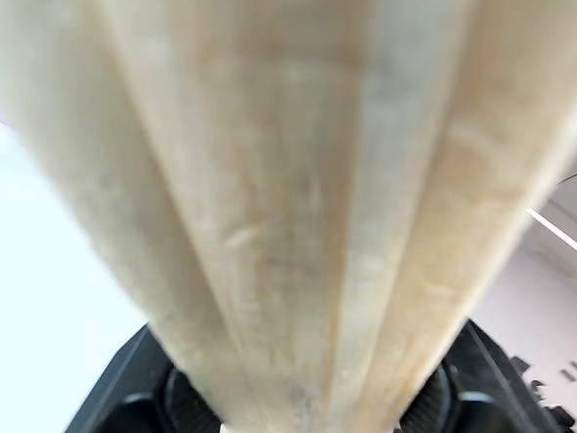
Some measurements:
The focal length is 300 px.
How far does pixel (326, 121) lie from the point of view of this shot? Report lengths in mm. Approximately 39 mm.
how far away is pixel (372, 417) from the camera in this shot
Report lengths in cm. Approximately 6 cm.
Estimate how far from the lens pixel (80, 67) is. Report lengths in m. Approximately 0.04 m.
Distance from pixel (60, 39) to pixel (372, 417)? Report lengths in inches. Approximately 3 in.
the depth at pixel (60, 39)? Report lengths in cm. Approximately 4 cm.
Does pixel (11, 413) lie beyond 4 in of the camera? Yes.
